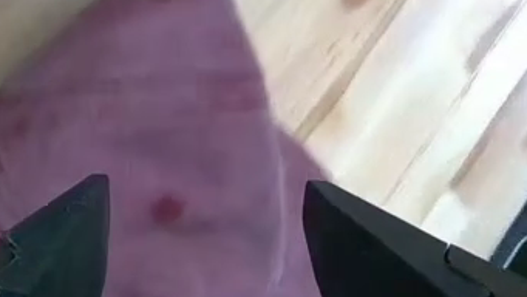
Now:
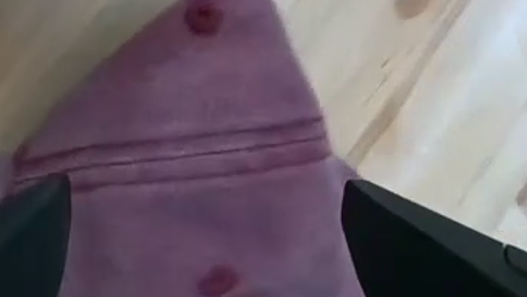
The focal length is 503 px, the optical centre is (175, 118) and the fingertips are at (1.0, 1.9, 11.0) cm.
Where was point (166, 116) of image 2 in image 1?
[127, 66]
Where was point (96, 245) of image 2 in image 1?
[63, 173]
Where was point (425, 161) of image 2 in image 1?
[367, 144]
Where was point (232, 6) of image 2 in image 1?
out of view
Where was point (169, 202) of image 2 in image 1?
[128, 139]
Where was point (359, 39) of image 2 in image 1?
[307, 25]
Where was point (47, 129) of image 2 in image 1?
[22, 75]
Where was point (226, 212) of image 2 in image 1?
[175, 148]
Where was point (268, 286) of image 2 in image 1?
[212, 217]
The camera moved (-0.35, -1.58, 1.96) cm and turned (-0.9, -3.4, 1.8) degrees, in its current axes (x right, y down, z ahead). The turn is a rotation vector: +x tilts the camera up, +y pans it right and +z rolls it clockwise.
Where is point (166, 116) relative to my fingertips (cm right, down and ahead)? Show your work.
Same point in image 1: (127, 66)
Lens distortion: small
With the camera's turn undone = (127, 66) rotated by (0.9, 3.4, -1.8) degrees = (155, 59)
Disparity in y = 59 - 116 = -57 px
Pixels from centre = 59 - 118 = -59 px
Depth = (focal length * move down - pixels from centre * move ahead) / disparity = (503 * (-1.58) - (-59) * 1.96) / (-57) = (-794.74 - (-115.64)) / (-57) = -679.1 / (-57) = 11.9 cm
Right of the camera = (x - centre x) * depth / focal length = (166 - 175) * 11.9 / 503 = -0.2 cm
Down from the camera = (y - centre y) * depth / focal length = (116 - 118) * 11.9 / 503 = 0.0 cm
From the fingertips = (right, down, depth) - fingertips = (-0.2, 0.0, 11.9) - (1.0, 1.9, 11.0) = (-1.2, -1.9, 0.9) cm
Is that point where the fingertips would close? no
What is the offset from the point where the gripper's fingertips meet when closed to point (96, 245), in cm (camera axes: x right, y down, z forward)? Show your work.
Same point in image 1: (63, 173)
Lens distortion: small
With the camera's turn undone = (63, 173) rotated by (0.9, 3.4, -1.8) degrees = (96, 167)
Disparity in y = 167 - 245 = -78 px
Pixels from centre = 167 - 118 = 49 px
Depth = (focal length * move down - pixels from centre * move ahead) / disparity = (503 * (-1.58) - 49 * 1.96) / (-78) = (-794.74 - 96.04) / (-78) = -890.78 / (-78) = 11.4 cm
Right of the camera = (x - centre x) * depth / focal length = (96 - 175) * 11.4 / 503 = -1.8 cm
Down from the camera = (y - centre y) * depth / focal length = (245 - 118) * 11.4 / 503 = 2.9 cm
From the fingertips = (right, down, depth) - fingertips = (-1.8, 2.9, 11.4) - (1.0, 1.9, 11.0) = (-2.8, 1.0, 0.4) cm
Is that point where the fingertips would close? maybe
